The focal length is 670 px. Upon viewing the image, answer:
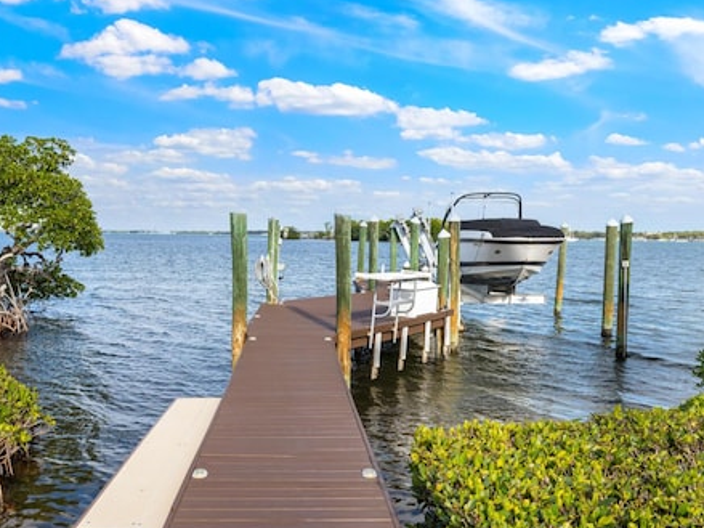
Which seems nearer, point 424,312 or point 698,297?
point 424,312

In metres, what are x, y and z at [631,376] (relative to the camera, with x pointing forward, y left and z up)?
(17.40, -6.92, -2.79)

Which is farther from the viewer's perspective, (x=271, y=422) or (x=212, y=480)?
(x=271, y=422)

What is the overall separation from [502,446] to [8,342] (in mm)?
17710

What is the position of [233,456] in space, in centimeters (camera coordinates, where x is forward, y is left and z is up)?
(641, 115, -185)

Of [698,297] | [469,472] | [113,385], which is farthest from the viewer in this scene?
[698,297]

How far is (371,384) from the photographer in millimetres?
15234

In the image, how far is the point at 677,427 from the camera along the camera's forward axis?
5890mm

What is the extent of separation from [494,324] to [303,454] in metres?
20.2

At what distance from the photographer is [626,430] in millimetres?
6019

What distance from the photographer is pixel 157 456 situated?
713 cm

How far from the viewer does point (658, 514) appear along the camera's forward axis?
167 inches

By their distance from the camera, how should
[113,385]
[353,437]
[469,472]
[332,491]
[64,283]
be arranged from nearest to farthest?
[469,472], [332,491], [353,437], [113,385], [64,283]

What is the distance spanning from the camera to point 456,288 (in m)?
18.6

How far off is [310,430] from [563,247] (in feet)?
67.7

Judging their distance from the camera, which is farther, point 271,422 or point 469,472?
point 271,422

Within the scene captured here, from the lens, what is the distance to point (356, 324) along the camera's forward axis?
15.1 meters

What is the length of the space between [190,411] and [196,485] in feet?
11.5

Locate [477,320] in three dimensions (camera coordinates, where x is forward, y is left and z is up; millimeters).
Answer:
(27287, -4953, -2234)

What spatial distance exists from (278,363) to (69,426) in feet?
12.8

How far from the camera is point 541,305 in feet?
107

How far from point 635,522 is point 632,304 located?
32.1 metres

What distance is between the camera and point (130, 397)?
13.7m
